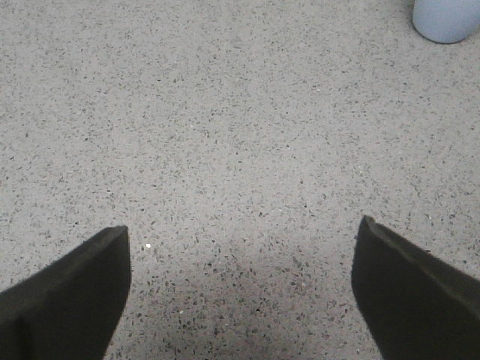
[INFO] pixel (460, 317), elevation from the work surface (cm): 18
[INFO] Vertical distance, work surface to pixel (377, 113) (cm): 0
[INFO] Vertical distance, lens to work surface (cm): 25
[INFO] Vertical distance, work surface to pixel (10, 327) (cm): 19
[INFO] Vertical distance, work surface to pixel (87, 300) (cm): 17
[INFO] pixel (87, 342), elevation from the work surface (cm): 16
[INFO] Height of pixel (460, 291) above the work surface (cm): 18
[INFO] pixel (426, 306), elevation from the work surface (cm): 17
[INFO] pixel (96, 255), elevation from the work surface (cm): 16
